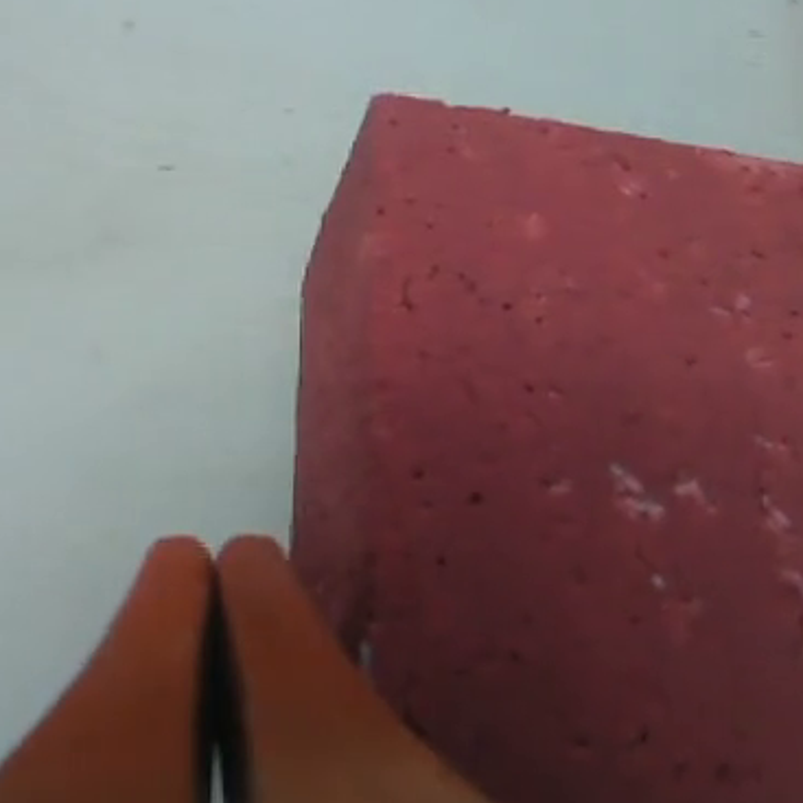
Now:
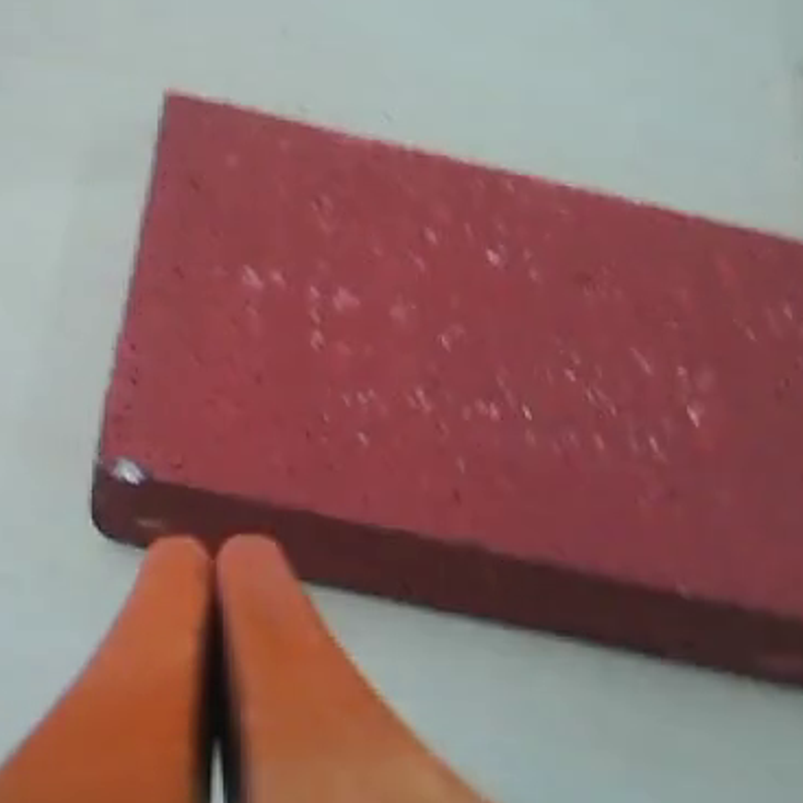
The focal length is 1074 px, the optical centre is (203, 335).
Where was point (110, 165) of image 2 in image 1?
out of view
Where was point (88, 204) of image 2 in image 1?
out of view
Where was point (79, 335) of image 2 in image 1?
out of view
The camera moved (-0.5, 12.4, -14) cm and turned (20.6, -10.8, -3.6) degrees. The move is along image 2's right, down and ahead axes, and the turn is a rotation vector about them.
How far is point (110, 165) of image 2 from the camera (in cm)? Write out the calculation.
Match in image 1: out of view, so can't triangulate
Estimated depth: about 36.3 cm
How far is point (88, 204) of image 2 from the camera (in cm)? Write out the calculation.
Match in image 1: out of view, so can't triangulate
Estimated depth: about 35.3 cm
